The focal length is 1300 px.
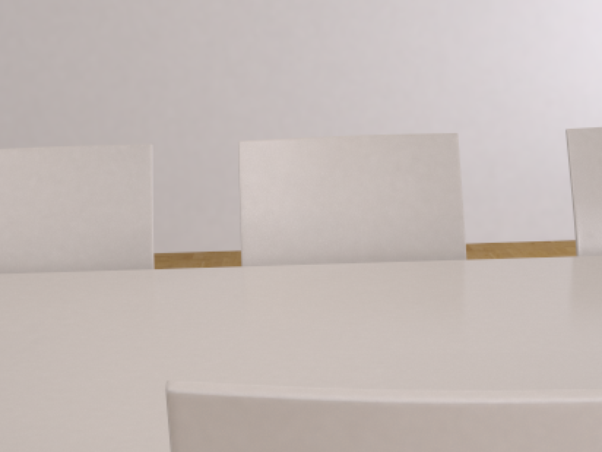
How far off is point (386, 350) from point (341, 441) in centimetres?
97

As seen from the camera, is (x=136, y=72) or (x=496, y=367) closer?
(x=496, y=367)

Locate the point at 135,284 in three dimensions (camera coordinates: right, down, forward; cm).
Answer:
(-29, 10, 227)

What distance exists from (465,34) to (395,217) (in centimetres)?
451

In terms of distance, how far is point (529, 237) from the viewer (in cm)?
729

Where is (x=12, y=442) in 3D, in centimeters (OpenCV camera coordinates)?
(-31, 23, 137)

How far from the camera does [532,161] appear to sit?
7.23 m

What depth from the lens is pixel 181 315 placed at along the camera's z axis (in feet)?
6.56

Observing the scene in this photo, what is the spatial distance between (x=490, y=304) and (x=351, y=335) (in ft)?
0.94

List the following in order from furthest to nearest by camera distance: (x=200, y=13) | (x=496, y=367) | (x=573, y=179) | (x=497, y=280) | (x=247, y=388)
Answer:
(x=200, y=13), (x=573, y=179), (x=497, y=280), (x=496, y=367), (x=247, y=388)

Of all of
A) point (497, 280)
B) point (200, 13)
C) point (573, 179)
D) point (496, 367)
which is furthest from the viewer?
point (200, 13)

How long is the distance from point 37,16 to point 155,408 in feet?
19.4

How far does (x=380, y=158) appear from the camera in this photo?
2.83 m

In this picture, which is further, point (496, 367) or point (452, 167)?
point (452, 167)

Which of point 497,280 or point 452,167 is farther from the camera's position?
point 452,167

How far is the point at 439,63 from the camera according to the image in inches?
281

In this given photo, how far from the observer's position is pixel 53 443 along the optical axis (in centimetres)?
136

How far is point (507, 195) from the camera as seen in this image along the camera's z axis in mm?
7254

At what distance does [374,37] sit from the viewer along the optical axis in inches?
280

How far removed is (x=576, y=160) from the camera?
9.19 feet

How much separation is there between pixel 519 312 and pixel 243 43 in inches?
210

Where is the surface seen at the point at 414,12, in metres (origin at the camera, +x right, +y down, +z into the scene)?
(0.62, -1.17, 7.11)

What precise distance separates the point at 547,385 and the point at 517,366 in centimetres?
9
